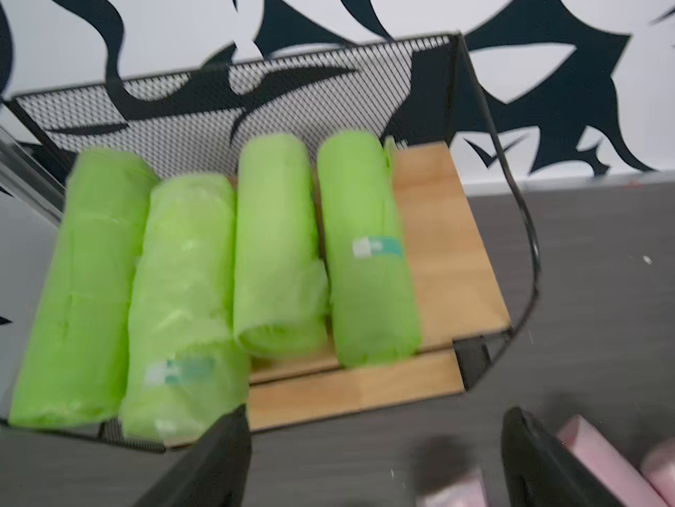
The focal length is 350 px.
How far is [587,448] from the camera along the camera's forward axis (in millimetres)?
269

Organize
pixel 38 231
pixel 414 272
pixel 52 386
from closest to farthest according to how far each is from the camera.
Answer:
pixel 52 386, pixel 414 272, pixel 38 231

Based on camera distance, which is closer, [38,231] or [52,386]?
[52,386]

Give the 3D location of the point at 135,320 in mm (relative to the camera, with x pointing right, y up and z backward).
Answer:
(-99, -31, -185)

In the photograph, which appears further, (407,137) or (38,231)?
(38,231)

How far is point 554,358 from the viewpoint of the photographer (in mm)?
347

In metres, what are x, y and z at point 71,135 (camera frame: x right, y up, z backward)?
(-0.305, 0.130, -0.431)

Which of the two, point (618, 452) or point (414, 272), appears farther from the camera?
point (618, 452)

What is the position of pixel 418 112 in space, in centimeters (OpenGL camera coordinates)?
(9.8, 15.7, -40.1)

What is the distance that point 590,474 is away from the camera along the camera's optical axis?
0.072 meters

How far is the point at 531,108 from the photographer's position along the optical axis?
0.395m

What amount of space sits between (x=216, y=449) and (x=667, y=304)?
1.566 ft

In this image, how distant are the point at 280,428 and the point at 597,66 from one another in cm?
48.7

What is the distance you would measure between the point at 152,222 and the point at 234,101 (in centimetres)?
23.2

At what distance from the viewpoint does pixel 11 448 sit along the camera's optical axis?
374mm

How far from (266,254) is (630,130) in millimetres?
497

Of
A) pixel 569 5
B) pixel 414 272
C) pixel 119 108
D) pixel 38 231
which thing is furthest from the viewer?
pixel 38 231

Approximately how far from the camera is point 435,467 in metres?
0.318

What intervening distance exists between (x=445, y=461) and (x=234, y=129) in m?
0.397

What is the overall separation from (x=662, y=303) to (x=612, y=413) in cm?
14.0

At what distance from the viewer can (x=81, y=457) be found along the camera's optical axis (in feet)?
1.187

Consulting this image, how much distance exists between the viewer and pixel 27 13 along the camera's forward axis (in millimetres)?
326

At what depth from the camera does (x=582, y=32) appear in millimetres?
325
